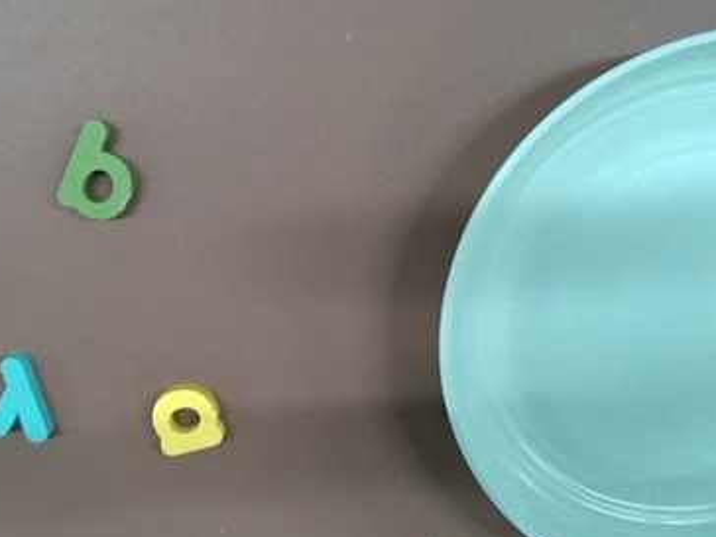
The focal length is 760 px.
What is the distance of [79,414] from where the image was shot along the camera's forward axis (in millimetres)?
282

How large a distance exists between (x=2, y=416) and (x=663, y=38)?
0.27m

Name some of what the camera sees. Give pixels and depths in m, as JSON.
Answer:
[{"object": "green plate", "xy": [687, 309], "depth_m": 0.292}]

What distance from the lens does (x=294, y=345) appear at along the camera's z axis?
11.19 inches

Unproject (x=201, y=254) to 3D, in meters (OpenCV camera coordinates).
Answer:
(-0.057, -0.005, 0.275)

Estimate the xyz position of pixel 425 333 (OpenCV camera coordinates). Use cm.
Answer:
(2.4, 2.4, 28.8)

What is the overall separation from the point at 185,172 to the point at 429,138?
0.286 ft

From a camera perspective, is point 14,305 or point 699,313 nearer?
point 14,305

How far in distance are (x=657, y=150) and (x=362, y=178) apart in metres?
0.10

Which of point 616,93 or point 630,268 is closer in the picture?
point 616,93

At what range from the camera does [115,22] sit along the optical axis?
0.841ft

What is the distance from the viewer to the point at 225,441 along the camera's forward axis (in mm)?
289

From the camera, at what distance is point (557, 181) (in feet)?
0.90

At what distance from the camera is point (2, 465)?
0.929 ft

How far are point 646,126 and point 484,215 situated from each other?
6.7cm

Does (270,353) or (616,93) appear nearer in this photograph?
(616,93)

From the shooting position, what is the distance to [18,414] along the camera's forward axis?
27.2 centimetres

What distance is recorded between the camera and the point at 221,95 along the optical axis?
265 mm
